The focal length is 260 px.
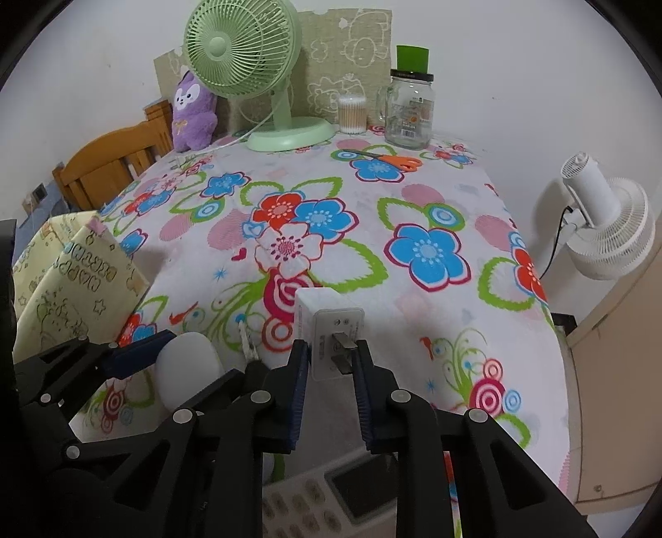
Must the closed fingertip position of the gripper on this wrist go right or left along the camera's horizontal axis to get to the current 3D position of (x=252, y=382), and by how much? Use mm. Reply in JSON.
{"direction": "left", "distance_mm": 47}

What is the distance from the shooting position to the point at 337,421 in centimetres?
13.5

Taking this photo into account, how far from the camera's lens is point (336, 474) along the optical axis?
0.328 feet

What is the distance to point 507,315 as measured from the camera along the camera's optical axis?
170mm

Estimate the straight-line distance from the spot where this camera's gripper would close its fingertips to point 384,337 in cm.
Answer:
5.3

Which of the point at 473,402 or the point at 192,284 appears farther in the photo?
the point at 192,284

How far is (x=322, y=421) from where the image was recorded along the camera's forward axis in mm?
135

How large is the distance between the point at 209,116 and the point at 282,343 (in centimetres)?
53.3

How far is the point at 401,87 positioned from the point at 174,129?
0.492 metres

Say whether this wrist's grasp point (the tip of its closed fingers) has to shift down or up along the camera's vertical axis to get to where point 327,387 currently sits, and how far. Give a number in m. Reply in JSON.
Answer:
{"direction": "down", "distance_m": 0.028}

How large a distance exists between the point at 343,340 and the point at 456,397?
92 millimetres

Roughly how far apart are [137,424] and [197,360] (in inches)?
3.47

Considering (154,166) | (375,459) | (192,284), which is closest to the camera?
(375,459)

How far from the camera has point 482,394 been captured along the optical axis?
0.442ft

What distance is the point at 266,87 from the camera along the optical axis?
296 mm

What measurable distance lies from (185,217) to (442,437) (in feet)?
1.103

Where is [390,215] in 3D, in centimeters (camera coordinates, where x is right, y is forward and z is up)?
(6.3, 25.3, 7.0)

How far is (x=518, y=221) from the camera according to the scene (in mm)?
557

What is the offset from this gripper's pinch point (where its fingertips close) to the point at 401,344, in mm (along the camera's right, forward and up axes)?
(47, 35, -5)

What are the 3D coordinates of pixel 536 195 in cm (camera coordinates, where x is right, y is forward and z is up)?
(55.2, 48.0, 23.4)

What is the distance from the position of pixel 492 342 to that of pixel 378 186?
0.218 meters

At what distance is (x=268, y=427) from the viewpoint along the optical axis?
64 mm

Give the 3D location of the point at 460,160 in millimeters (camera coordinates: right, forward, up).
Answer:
(222, 354, 208)

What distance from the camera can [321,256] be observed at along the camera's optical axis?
0.219 meters

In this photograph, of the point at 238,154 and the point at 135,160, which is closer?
the point at 238,154

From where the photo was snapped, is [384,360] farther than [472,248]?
No

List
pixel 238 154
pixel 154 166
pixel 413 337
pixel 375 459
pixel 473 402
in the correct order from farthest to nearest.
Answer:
pixel 154 166, pixel 238 154, pixel 413 337, pixel 473 402, pixel 375 459
